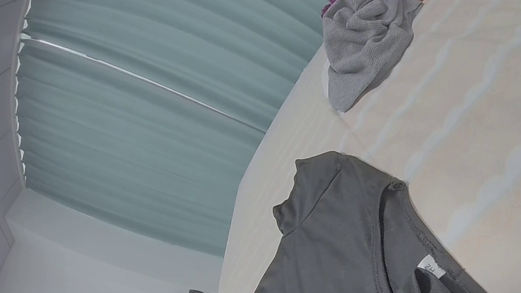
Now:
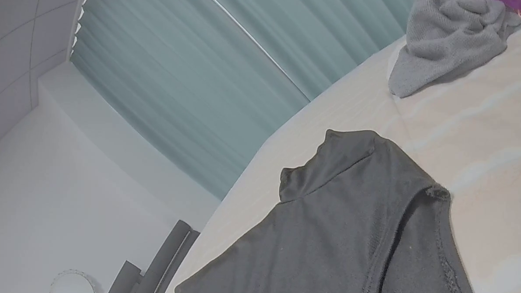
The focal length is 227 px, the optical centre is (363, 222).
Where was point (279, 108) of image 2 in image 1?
[239, 150]
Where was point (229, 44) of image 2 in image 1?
[169, 112]
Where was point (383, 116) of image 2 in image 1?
[336, 134]
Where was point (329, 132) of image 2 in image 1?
[298, 162]
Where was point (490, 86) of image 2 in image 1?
[409, 81]
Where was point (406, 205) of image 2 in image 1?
[378, 202]
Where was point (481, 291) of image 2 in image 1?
[444, 239]
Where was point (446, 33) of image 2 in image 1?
[359, 46]
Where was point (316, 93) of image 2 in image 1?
[267, 123]
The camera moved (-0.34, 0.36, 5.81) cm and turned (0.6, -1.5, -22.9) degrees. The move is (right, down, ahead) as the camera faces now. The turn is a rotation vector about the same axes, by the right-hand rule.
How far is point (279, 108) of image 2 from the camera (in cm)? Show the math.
Same point in image 1: (239, 150)
Lens distortion: too large to triangulate
Depth by eye ≈ 157.2 cm
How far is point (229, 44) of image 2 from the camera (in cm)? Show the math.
Same point in image 1: (169, 112)
Lens distortion: too large to triangulate
Depth by eye ≈ 121.6 cm
